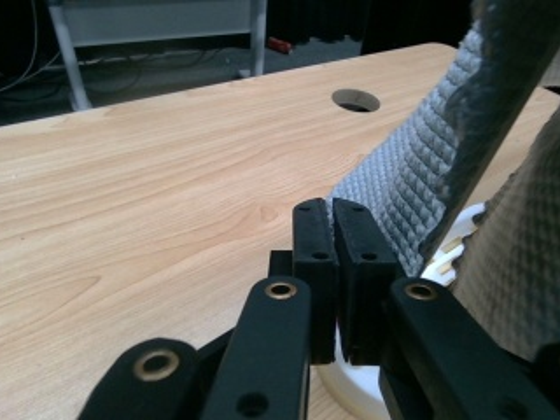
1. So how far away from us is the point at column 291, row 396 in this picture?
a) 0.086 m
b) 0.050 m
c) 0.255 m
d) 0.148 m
b
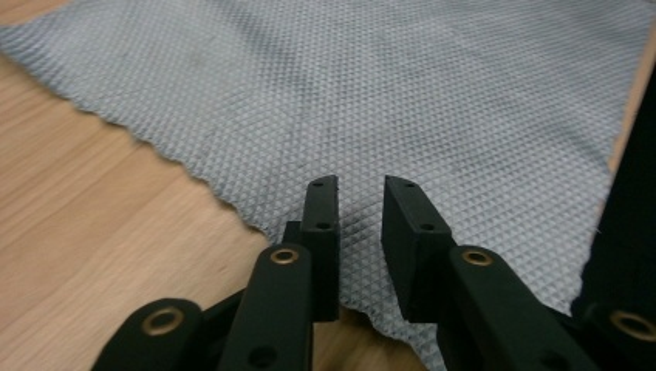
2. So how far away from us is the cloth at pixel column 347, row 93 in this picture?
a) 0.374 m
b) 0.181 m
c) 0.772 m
b
